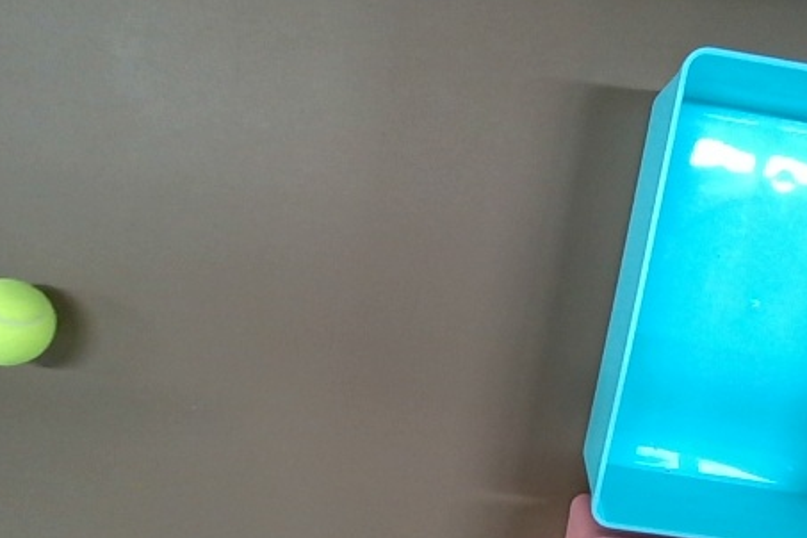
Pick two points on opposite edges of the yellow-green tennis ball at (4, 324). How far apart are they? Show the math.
Real size ~ 6.6 cm
Endpoints: (4, 278), (4, 366)
Apparent size = 366 - 278 = 88 px
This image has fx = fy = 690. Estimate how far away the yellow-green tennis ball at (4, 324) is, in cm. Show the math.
Distance = focal length * real size / apparent size = 690 * 6.6 / 88 = 51.8 cm
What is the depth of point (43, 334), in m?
0.52
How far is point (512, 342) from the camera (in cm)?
56.1
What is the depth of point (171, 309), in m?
0.56
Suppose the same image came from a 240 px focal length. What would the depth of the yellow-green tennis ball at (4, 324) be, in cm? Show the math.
Distance = focal length * real size / apparent size = 240 * 6.6 / 88 = 18.0 cm
